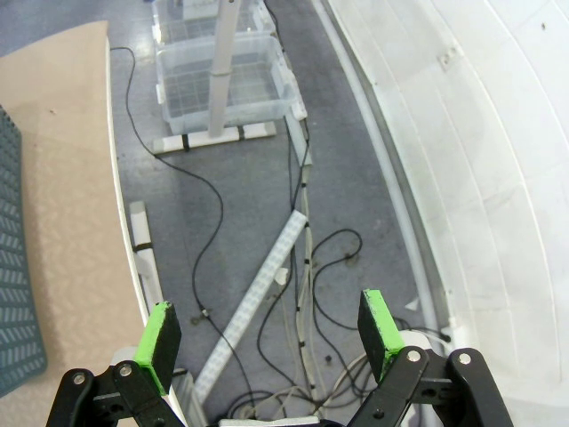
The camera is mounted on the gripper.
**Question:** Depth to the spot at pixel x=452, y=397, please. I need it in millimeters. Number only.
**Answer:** 80

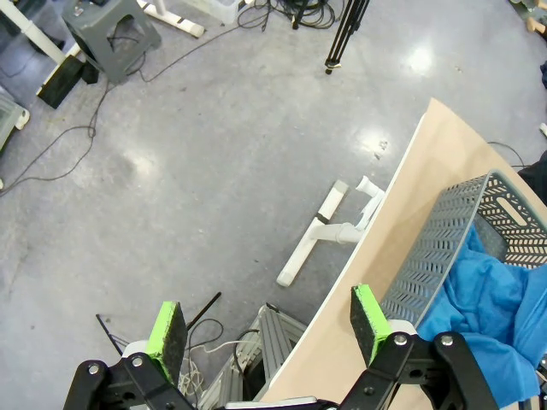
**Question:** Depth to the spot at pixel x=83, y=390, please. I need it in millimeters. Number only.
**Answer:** 70

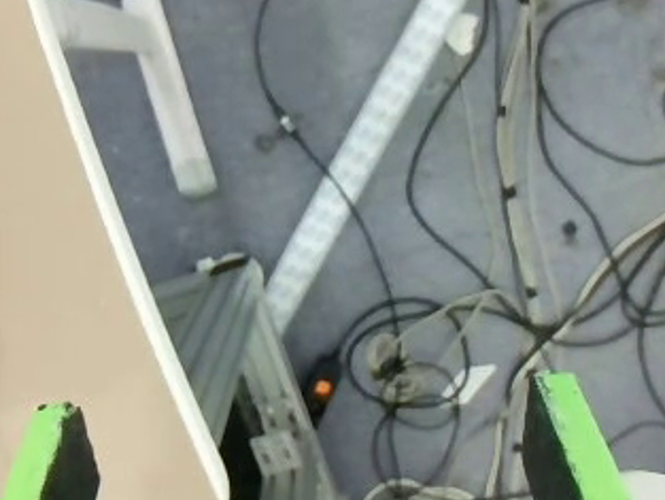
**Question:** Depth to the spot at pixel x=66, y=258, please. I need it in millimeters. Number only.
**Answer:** 351

